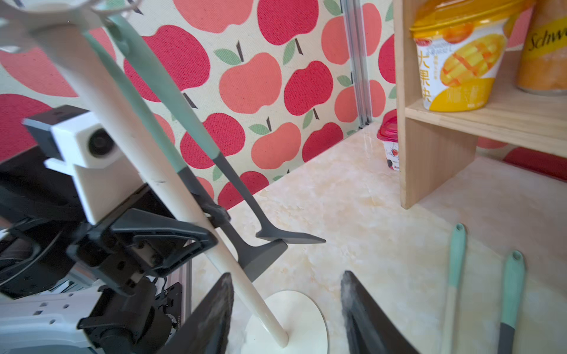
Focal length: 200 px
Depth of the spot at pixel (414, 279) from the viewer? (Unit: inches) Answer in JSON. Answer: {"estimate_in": 12.5}
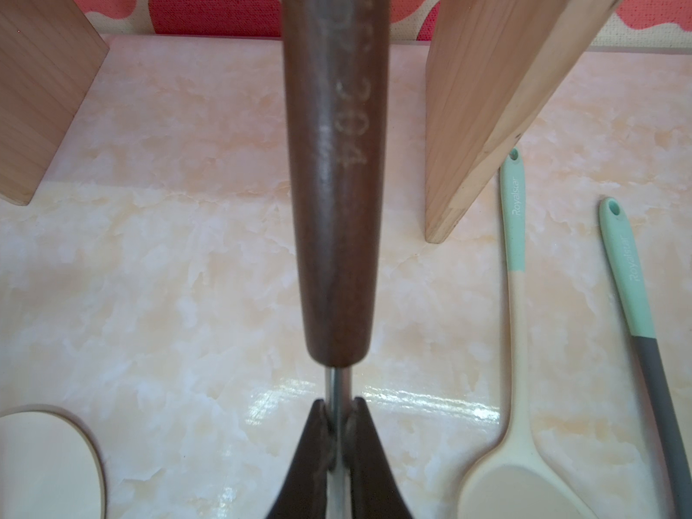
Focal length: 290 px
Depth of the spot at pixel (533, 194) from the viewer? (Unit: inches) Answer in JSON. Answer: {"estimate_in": 10.4}
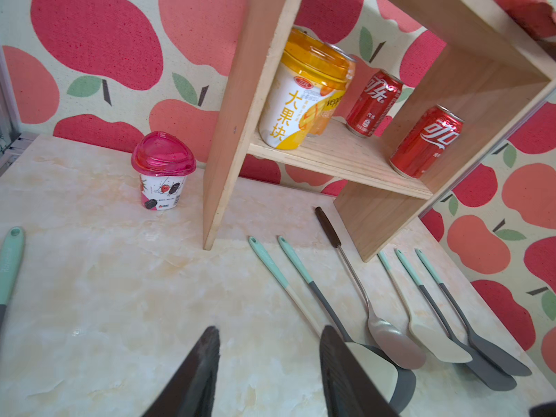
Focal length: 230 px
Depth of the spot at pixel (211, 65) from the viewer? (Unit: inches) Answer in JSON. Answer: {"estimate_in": 17.7}
